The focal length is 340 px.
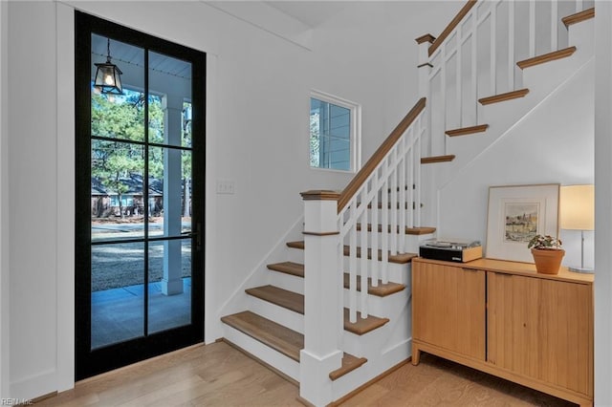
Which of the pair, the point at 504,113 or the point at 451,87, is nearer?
the point at 504,113

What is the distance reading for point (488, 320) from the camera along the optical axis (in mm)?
1958

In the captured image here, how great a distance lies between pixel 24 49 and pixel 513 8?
9.66 ft

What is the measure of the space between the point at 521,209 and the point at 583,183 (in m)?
0.34

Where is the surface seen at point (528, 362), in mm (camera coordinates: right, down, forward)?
(1188, 851, 1818)

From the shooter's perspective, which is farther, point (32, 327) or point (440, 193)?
point (440, 193)

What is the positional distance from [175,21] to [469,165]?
7.70ft

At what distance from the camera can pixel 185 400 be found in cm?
186

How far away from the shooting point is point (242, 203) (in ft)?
9.24

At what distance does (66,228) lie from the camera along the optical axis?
1980mm

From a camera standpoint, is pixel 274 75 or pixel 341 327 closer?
pixel 341 327

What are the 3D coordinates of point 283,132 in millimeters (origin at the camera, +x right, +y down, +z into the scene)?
(-206, -652, 3113)

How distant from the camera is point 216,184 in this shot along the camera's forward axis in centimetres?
264

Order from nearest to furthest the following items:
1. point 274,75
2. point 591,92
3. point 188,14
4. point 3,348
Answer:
point 3,348, point 591,92, point 188,14, point 274,75

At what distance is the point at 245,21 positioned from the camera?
9.30 ft

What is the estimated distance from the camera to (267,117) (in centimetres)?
298

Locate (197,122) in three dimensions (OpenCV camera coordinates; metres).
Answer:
(-0.82, -0.61, 2.57)

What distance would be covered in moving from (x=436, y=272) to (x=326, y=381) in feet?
3.12

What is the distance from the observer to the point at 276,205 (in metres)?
3.08

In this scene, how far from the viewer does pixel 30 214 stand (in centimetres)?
187

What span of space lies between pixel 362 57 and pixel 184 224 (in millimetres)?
2675

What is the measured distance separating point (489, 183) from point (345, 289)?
1237 millimetres

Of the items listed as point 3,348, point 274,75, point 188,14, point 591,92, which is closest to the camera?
point 3,348
